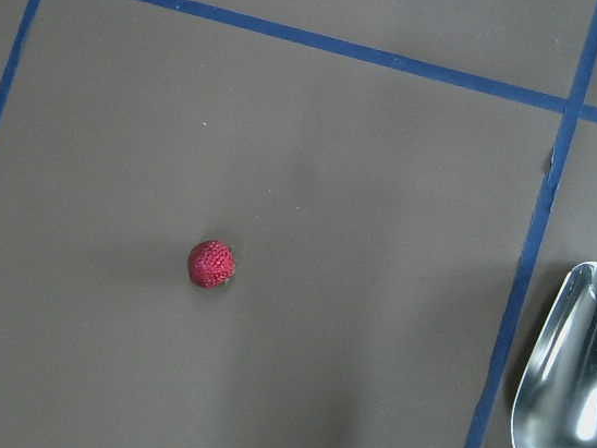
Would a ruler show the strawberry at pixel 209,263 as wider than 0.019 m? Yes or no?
yes

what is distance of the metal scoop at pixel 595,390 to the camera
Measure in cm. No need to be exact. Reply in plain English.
The metal scoop at pixel 595,390 sits 31 cm from the camera.

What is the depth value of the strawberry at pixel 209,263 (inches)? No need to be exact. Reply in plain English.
From the lens, the strawberry at pixel 209,263 is about 13 in away.

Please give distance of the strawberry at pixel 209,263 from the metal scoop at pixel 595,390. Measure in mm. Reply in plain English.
The metal scoop at pixel 595,390 lies at a distance from the strawberry at pixel 209,263 of about 254 mm.

